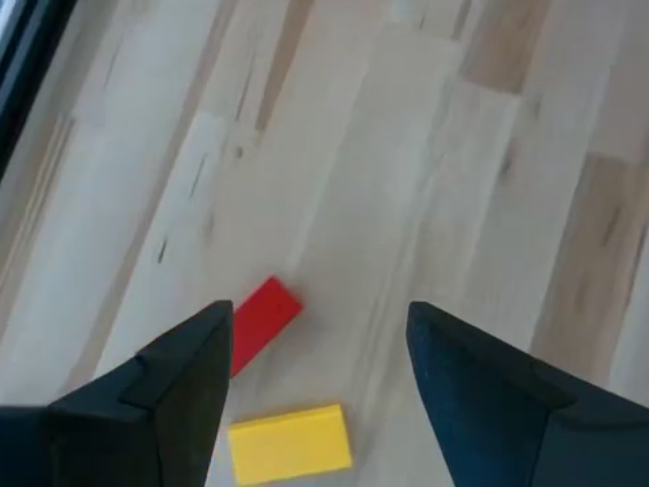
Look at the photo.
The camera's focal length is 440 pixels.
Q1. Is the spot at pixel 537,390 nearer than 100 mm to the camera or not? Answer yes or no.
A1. Yes

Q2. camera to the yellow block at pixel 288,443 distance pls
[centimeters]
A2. Depth: 22.3 cm.

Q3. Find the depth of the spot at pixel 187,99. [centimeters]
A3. Around 25.6 cm.

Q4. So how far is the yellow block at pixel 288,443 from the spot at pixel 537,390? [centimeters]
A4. About 18.2 cm, straight-line.

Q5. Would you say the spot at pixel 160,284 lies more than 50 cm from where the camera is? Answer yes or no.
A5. No

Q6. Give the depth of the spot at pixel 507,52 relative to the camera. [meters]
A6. Around 0.269 m.

